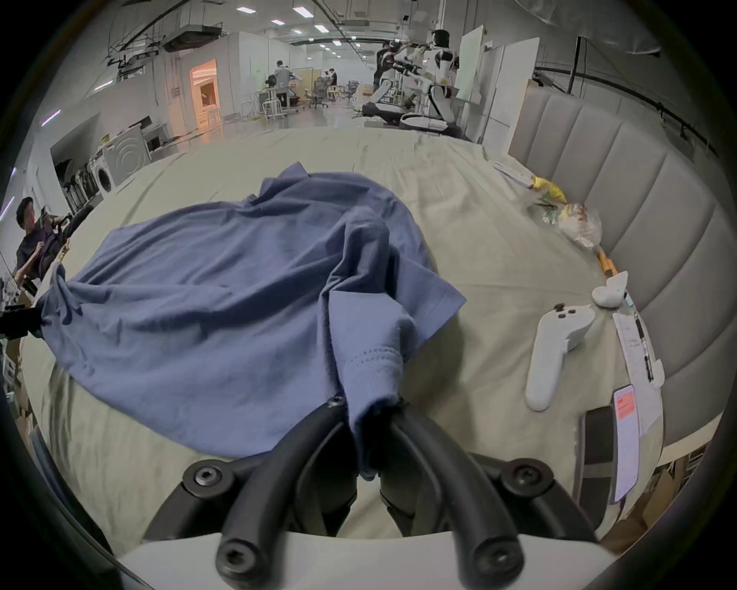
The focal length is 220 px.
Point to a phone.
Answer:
[625, 438]

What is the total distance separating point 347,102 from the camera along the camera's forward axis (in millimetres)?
4351

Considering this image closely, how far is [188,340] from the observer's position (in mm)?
151

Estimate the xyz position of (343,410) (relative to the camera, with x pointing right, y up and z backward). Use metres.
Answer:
(-0.011, -0.050, -0.085)

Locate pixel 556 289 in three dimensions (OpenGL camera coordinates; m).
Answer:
(0.257, 0.008, -0.226)

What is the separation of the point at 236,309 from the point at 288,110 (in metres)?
5.895

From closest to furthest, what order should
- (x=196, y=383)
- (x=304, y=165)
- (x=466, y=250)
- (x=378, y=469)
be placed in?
(x=378, y=469), (x=196, y=383), (x=466, y=250), (x=304, y=165)

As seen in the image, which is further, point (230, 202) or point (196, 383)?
point (230, 202)

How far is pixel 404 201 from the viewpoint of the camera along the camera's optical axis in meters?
0.305

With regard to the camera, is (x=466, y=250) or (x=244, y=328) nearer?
(x=244, y=328)

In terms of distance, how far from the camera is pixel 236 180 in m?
0.342

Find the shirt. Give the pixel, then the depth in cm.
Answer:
(222, 296), 17.4 cm

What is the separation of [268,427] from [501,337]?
0.214 metres

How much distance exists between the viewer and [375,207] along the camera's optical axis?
0.874 ft

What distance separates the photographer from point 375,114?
8.798ft

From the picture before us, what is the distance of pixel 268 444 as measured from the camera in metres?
0.118

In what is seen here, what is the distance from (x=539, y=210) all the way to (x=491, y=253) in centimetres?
27.5

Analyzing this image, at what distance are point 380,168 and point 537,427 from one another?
1.521 feet

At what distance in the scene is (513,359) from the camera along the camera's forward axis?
0.170m
